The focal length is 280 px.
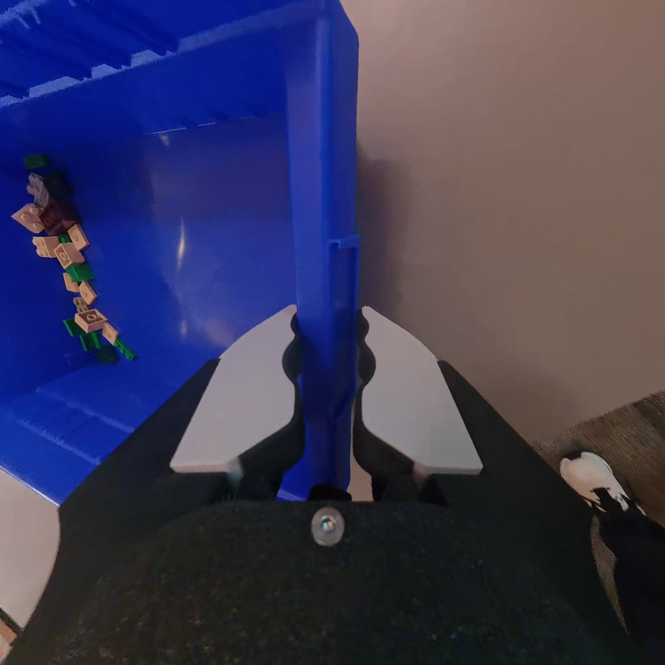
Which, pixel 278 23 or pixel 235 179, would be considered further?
pixel 235 179

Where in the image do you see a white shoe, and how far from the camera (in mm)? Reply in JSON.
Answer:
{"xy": [594, 475], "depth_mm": 797}

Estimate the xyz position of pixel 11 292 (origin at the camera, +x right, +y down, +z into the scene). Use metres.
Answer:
(-0.257, -0.032, 0.226)

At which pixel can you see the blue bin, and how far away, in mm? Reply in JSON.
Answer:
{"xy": [320, 197], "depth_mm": 91}

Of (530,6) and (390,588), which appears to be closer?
(390,588)

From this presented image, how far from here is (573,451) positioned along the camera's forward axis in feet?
2.815

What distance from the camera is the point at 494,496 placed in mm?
58

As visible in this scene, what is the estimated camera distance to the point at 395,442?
68mm

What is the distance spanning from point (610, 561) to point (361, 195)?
1387mm

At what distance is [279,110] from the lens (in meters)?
0.133

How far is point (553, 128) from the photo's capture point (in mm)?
113

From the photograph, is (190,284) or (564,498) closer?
(564,498)

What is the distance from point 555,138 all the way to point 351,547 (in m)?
0.158

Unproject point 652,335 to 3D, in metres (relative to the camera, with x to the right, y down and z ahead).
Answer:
(0.140, 0.001, 0.125)

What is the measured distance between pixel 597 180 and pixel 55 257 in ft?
1.174

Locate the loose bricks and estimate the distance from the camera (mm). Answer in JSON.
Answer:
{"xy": [68, 271], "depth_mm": 235}

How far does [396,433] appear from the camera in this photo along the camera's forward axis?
7.0 cm

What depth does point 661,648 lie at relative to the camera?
54.9 centimetres

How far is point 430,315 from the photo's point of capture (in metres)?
0.157

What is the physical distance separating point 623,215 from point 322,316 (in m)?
0.129
